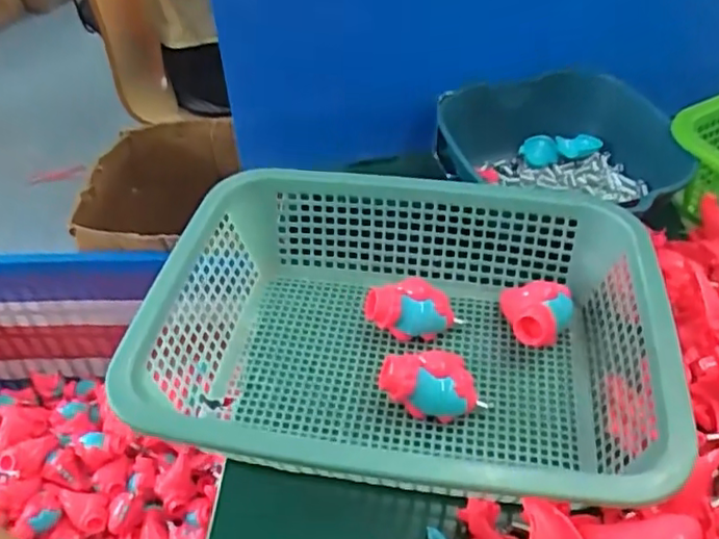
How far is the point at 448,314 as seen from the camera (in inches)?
19.97

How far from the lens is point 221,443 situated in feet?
1.20

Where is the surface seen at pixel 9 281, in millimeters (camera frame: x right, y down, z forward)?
(-571, 19, 1064)

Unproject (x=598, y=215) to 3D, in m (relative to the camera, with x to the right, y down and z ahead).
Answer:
(0.188, -0.042, 0.507)

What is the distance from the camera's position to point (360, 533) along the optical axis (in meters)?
0.43

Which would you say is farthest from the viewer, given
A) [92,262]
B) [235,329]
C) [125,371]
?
[92,262]

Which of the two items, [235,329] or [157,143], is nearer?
[235,329]

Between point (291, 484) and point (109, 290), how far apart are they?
0.73m

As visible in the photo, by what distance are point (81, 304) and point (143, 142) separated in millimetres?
385

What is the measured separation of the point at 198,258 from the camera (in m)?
0.49

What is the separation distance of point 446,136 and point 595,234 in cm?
21.9

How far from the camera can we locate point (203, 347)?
19.37 inches

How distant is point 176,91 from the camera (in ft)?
4.30

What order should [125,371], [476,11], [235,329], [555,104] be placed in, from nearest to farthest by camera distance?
1. [125,371]
2. [476,11]
3. [235,329]
4. [555,104]

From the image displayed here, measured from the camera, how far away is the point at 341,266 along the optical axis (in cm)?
58.5

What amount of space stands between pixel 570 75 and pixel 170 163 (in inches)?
34.80

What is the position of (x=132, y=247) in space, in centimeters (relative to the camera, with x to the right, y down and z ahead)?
(-36.8, -3.6, 105.3)

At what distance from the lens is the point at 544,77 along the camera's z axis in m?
0.65

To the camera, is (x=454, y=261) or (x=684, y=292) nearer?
(x=684, y=292)

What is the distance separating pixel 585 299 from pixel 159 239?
0.73 meters

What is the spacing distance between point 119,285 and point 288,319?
0.61 metres

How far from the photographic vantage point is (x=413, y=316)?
50.7 cm
